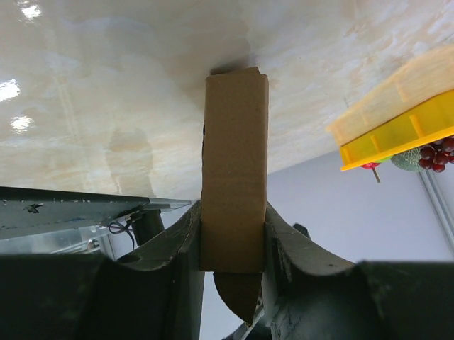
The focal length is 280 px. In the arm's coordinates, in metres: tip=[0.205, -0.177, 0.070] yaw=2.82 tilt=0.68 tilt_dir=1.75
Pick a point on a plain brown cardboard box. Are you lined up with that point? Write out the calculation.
Plain brown cardboard box: at (235, 139)
Where the gripper would land if it went straight down: (194, 108)
Error right in the picture ≈ 0.012 m
Error up in the picture ≈ 0.037 m (measured parallel to the ground, though from here the point appears below the landing spot)
Picture right, in the arm's axes = (cos(yaw), sin(yaw)) = (cos(2.82), sin(2.82)) = (-0.949, 0.316)
Picture up, in the arm's axes = (-sin(yaw), cos(yaw)) = (-0.316, -0.949)
Move = error right · picture right + error up · picture up = 0.012 · (-0.949, 0.316) + 0.037 · (-0.316, -0.949) = (-0.023, -0.031) m
Goal = tip + move = (0.205, -0.177) + (-0.023, -0.031) = (0.182, -0.208) m
Distance to move = √((-0.023)² + (-0.031)²) = 0.039 m
Lined up (within 0.02 m)? 0.039 ≥ 0.02, so no
